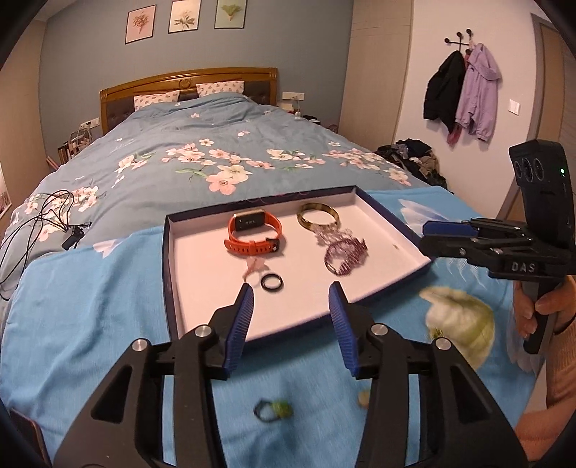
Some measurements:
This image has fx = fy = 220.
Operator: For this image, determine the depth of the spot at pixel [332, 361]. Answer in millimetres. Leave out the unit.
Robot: 161
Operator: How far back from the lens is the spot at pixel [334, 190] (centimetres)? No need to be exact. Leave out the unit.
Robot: 35
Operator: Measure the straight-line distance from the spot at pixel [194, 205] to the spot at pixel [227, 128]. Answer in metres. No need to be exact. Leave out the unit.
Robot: 0.87
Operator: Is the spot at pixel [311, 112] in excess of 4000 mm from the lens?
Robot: nope
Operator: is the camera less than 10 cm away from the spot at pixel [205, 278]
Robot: nope
